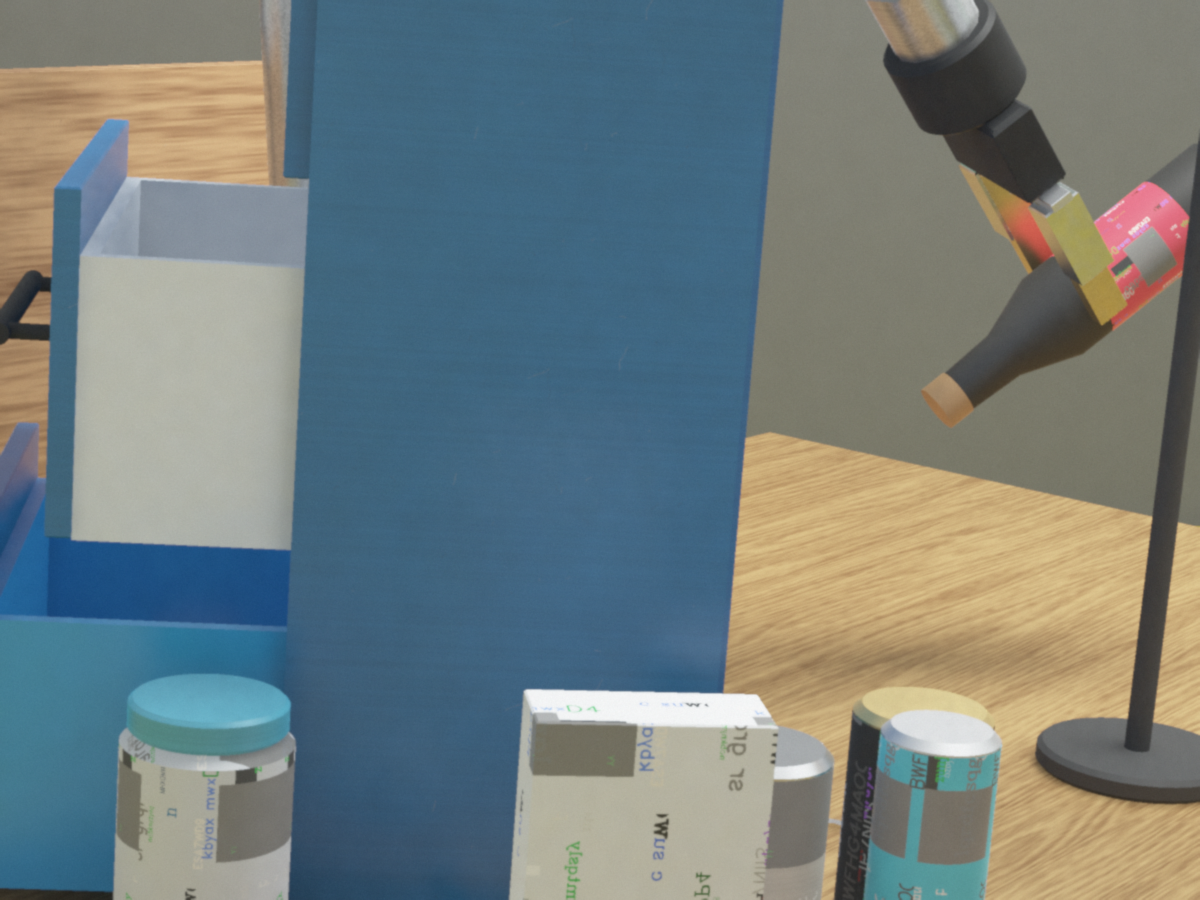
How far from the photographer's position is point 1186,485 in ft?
15.95

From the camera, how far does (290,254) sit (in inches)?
57.30

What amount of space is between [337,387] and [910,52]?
0.49m

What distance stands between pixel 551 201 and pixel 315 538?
0.611 ft

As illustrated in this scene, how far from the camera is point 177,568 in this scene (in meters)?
1.49

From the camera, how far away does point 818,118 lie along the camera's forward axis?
462.3 centimetres

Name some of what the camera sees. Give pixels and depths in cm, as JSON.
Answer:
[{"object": "jar", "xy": [204, 791], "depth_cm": 114.2}]

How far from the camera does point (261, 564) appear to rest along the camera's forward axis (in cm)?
149.4

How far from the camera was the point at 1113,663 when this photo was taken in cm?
176.0

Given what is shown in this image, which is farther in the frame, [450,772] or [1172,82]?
[1172,82]

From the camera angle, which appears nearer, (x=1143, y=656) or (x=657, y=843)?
(x=657, y=843)

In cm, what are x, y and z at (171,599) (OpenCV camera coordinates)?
(-23.9, 8.3, 149.3)

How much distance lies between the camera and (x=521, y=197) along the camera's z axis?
118.6 centimetres

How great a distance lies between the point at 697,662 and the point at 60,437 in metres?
0.31

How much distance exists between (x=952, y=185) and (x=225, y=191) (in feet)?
11.00

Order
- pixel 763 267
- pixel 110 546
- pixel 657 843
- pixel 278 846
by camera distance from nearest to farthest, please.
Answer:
1. pixel 657 843
2. pixel 278 846
3. pixel 110 546
4. pixel 763 267

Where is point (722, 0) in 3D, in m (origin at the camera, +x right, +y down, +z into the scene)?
(0.054, -0.197, 1.174)

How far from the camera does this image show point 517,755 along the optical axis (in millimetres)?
1245
